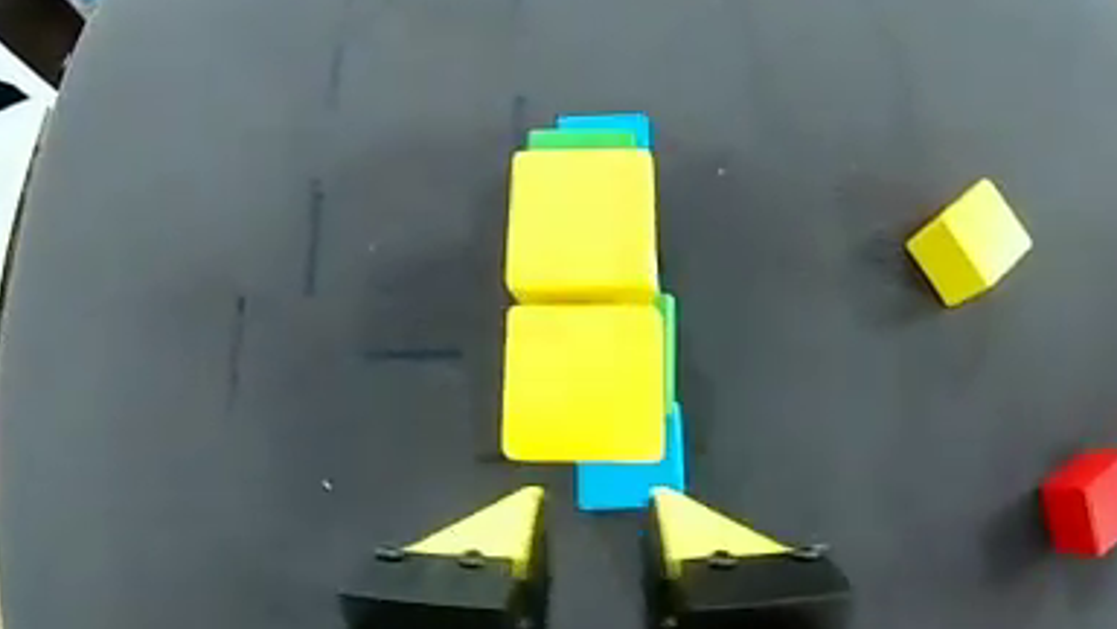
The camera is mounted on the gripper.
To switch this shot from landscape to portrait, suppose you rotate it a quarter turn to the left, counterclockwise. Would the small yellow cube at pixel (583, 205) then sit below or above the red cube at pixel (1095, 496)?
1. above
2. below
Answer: 2
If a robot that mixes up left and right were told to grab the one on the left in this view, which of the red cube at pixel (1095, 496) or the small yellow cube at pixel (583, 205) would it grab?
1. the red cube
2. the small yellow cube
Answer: 1
